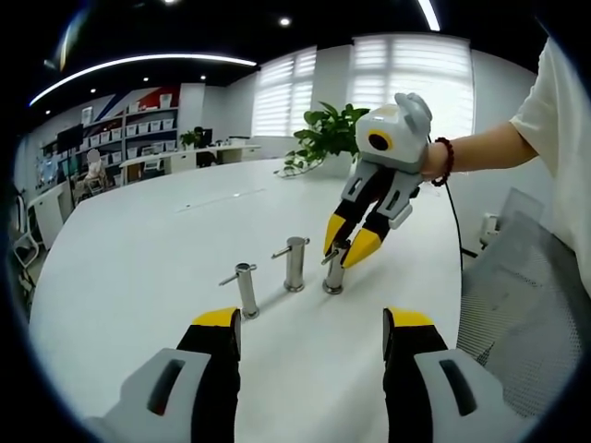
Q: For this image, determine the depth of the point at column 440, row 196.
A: Somewhere near 34.1 inches.
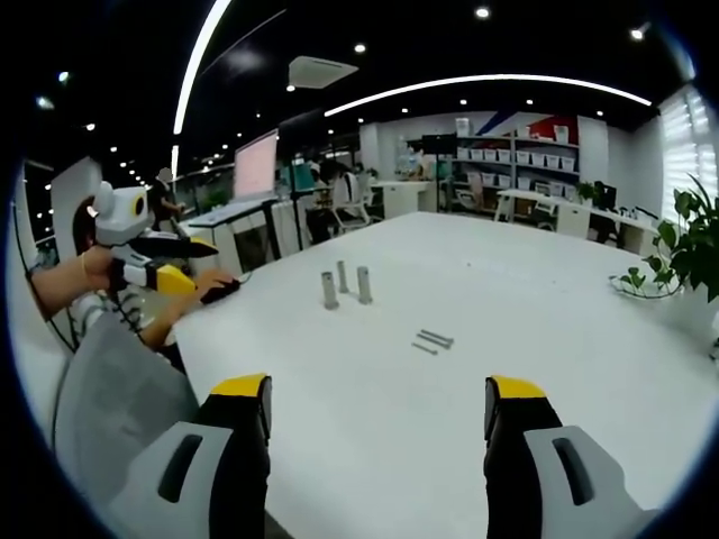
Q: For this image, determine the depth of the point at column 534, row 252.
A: Somewhere near 24.0 inches.
